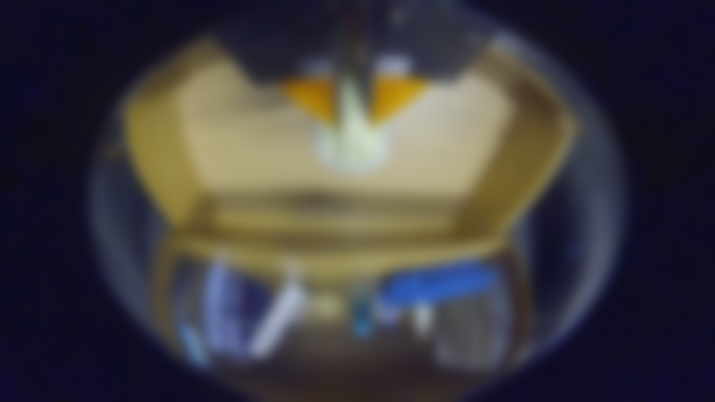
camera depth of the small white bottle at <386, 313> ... 0.350 meters
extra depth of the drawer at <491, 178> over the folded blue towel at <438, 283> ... 0.033 meters
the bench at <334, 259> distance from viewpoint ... 0.204 meters
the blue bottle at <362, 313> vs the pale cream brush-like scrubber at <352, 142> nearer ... the pale cream brush-like scrubber
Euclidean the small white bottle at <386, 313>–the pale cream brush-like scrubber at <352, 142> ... 0.443 meters
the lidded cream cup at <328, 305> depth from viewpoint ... 0.330 meters
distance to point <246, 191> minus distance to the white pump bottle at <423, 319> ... -0.052 meters
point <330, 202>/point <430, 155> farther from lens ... point <330, 202>
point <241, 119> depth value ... 0.179 meters
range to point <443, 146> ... 0.223 meters
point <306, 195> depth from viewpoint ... 0.285 meters
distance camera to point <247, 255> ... 0.203 meters
